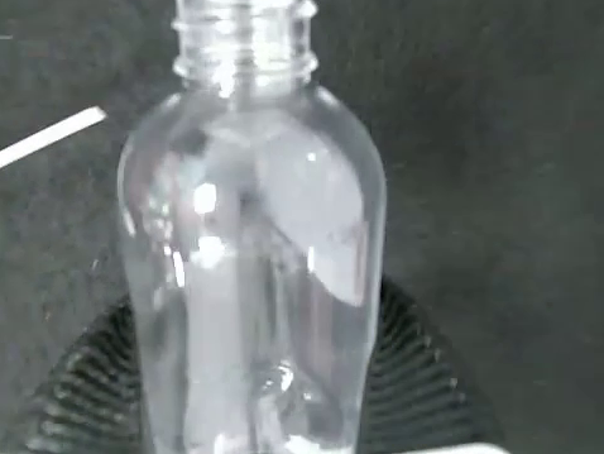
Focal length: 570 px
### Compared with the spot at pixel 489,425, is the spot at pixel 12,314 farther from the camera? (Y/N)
Y

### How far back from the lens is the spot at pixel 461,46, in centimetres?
13.4 centimetres

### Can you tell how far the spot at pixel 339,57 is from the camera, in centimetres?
13.5 centimetres

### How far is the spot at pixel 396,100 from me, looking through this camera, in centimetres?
13.9 centimetres

